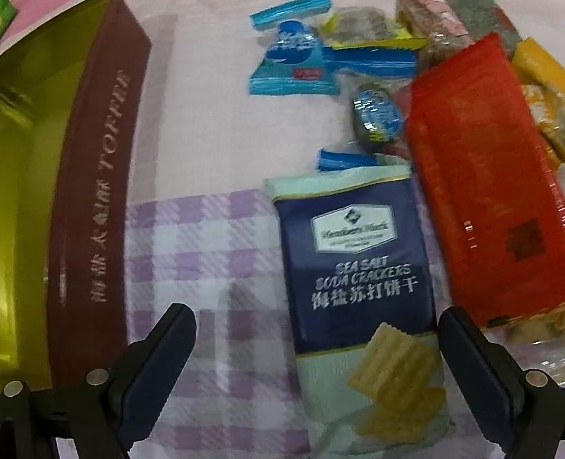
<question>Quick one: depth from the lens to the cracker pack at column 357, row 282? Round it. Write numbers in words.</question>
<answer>eleven centimetres</answer>
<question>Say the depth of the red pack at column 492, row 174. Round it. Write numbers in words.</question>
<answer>ten centimetres</answer>
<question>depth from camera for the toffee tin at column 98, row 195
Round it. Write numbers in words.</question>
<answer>thirteen centimetres</answer>
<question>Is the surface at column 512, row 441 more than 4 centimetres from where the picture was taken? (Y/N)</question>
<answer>Y</answer>
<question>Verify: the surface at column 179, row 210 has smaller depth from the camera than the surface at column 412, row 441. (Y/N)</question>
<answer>N</answer>
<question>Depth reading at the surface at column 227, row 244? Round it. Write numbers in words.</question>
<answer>fourteen centimetres</answer>
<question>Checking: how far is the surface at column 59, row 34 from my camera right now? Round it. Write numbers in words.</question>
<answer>sixteen centimetres</answer>
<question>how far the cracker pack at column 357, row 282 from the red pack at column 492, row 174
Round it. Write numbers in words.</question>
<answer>six centimetres</answer>
